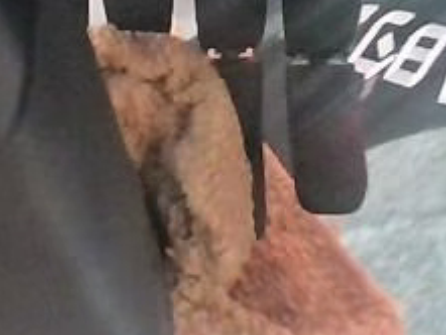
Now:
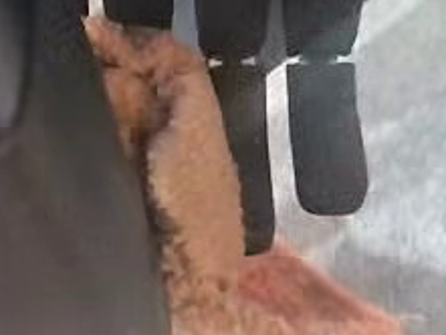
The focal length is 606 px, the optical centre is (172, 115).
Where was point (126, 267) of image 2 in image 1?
on the gripper
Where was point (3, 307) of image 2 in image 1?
on the gripper
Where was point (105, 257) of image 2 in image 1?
on the gripper
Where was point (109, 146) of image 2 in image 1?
on the gripper
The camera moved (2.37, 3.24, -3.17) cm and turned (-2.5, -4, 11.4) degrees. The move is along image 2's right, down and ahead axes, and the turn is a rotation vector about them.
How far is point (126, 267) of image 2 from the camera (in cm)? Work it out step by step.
In image 1: it moves with the camera, so can't triangulate
Depth by eye ≈ 7.5 cm
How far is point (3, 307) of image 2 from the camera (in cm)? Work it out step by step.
In image 1: it moves with the camera, so can't triangulate
Depth by eye ≈ 6.7 cm
